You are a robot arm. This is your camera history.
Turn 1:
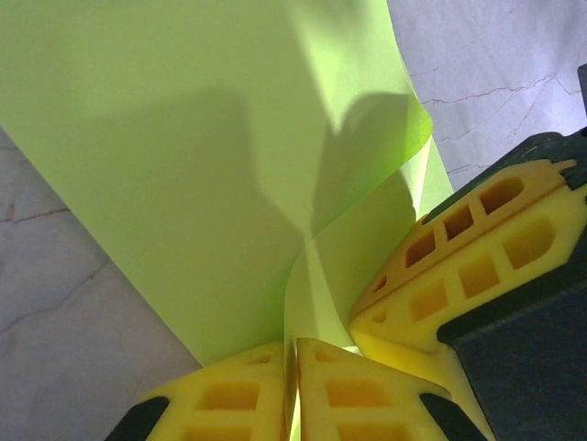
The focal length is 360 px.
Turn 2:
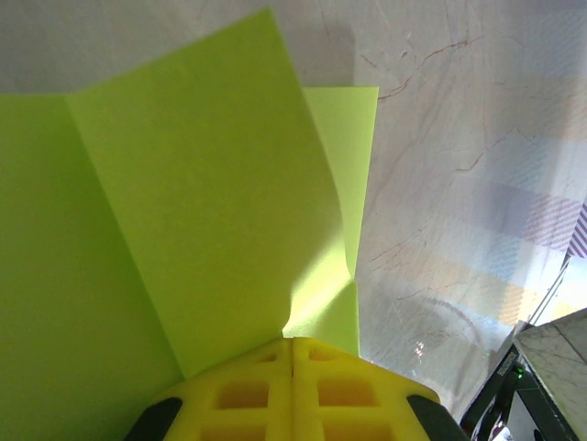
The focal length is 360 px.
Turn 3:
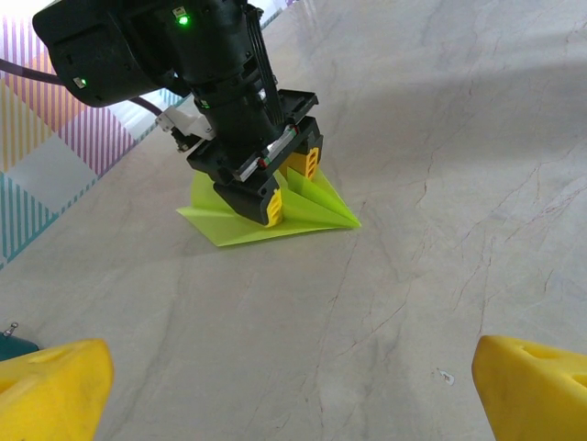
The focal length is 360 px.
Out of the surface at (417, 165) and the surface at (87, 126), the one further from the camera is the surface at (87, 126).
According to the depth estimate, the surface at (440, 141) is 34.4 centimeters from the camera.
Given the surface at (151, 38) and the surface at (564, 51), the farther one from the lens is the surface at (564, 51).
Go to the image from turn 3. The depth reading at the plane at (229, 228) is 36.2 centimeters.
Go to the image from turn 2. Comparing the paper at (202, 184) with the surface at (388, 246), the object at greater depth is the surface at (388, 246).
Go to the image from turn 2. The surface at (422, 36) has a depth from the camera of 9.5 centimeters.
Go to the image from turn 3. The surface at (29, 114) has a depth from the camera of 50.5 centimeters.
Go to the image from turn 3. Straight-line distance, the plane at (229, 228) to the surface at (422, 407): 23.0 centimeters.
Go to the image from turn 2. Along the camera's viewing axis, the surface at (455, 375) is 24.2 centimeters out.
